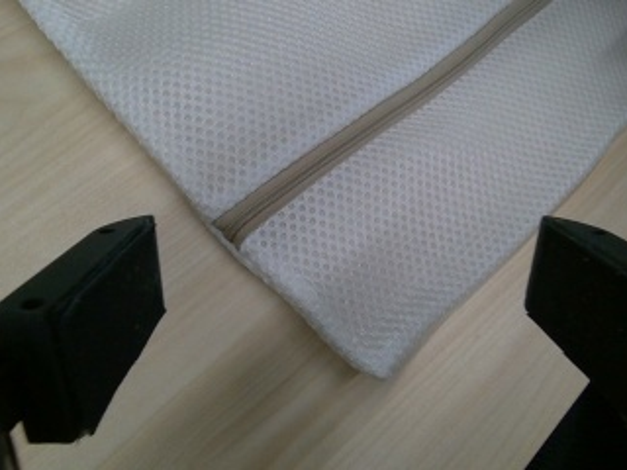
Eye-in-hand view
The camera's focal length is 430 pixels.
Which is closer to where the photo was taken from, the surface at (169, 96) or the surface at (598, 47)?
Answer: the surface at (169, 96)
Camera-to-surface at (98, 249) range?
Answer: 8.1 cm
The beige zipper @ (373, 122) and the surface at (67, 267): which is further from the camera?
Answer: the beige zipper @ (373, 122)
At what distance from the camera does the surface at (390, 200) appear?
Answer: 18.2 cm
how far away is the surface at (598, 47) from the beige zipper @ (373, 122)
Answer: 14.0 cm
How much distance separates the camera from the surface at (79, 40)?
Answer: 18.2 cm
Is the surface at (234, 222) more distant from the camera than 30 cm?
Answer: no
